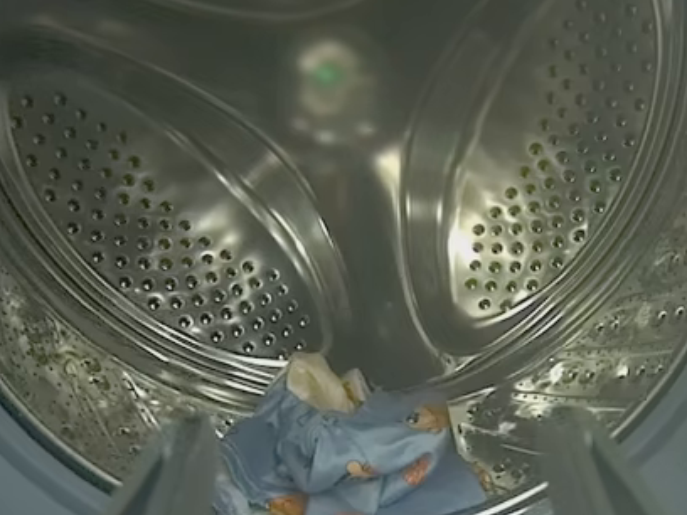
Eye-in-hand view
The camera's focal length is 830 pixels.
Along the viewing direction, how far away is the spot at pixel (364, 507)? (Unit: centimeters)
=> 41.8 cm.
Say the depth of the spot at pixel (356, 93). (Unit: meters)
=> 0.523 m.
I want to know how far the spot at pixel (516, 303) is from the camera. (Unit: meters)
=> 0.610 m.
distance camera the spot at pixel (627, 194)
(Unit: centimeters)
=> 58.1 cm.
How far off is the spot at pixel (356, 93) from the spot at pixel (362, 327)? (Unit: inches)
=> 6.8 in.
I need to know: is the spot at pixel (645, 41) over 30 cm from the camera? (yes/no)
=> Yes.
